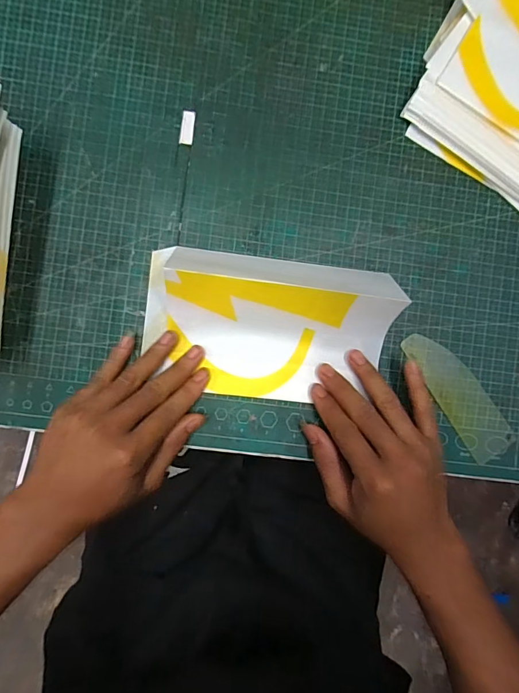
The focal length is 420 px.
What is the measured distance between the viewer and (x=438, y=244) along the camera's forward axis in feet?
1.19

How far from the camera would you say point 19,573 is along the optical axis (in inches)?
11.56

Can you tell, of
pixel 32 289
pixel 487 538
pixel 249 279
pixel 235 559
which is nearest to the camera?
pixel 249 279

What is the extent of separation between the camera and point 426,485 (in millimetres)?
303

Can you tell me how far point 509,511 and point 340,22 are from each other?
47.21 inches

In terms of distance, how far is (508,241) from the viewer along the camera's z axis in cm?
36.8

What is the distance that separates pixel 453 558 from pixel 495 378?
15.0 centimetres

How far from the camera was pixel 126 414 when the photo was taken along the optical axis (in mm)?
303

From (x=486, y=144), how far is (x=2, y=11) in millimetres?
412

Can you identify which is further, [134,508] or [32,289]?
[134,508]

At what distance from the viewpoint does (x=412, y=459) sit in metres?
0.30

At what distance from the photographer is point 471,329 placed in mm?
362

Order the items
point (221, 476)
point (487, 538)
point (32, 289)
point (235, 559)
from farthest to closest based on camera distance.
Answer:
point (487, 538) → point (221, 476) → point (235, 559) → point (32, 289)

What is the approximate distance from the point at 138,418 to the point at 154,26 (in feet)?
1.04

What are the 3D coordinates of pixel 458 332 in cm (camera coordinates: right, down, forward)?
(17.1, -1.2, 36.2)

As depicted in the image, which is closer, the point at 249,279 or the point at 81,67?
the point at 249,279

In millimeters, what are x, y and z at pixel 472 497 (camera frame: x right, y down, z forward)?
(562, 398, 1114)

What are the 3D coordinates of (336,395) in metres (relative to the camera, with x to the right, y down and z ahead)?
(0.061, 0.039, 0.333)

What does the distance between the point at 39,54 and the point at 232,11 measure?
161mm

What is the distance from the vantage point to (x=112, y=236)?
343 mm

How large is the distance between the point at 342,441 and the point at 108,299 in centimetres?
21.6

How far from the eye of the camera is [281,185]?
35.3cm

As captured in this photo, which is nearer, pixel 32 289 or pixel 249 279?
pixel 249 279
